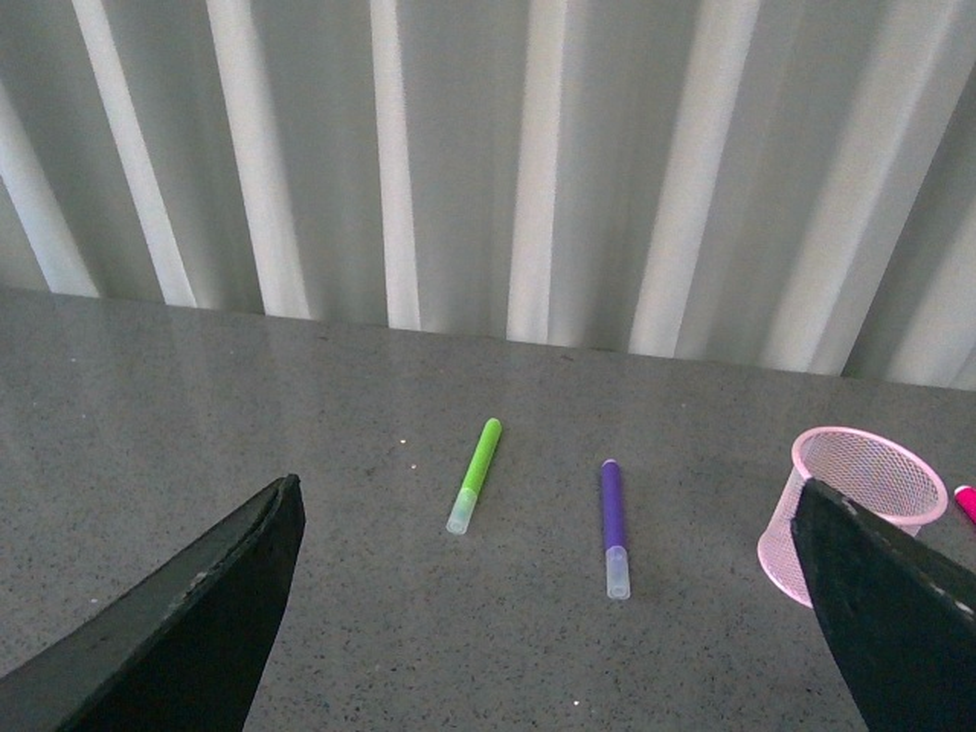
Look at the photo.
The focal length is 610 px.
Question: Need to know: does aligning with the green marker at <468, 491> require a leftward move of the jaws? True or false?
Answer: True.

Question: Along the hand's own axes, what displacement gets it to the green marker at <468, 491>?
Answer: Left by 0.9 inches, down by 9.9 inches and forward by 11.5 inches.

